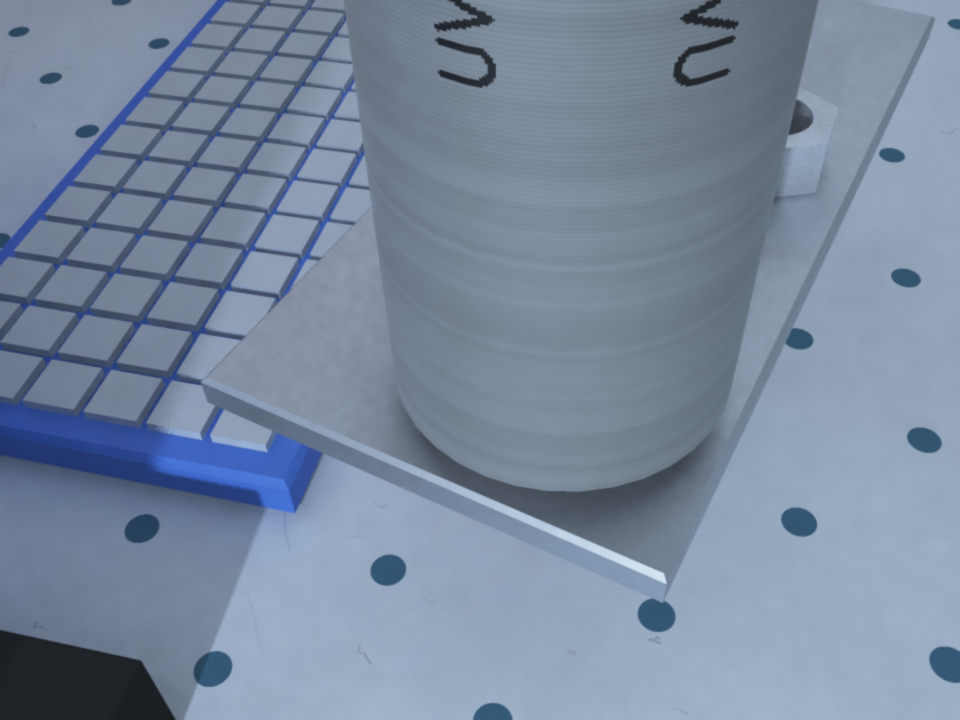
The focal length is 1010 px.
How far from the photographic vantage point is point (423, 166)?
13.0 centimetres

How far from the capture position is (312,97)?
38.4 cm

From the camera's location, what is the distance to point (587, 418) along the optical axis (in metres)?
0.154

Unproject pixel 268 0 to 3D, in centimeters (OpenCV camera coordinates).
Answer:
(-9.2, -15.7, 44.2)

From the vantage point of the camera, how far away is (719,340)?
15.5cm

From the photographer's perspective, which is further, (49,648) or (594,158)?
(49,648)

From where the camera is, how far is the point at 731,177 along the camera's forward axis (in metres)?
0.129

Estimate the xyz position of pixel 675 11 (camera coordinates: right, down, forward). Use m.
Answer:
(0.021, -0.037, 0.107)

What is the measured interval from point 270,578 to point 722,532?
4.65 inches

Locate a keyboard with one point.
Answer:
(184, 256)

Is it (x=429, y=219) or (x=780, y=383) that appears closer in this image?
(x=429, y=219)

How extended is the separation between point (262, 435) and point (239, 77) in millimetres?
186

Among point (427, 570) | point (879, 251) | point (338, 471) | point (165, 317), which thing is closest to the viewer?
point (427, 570)

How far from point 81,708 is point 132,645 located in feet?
0.154

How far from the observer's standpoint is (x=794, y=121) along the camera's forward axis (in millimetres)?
235

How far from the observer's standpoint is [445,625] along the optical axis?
0.819ft

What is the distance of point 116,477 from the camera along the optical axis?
281mm
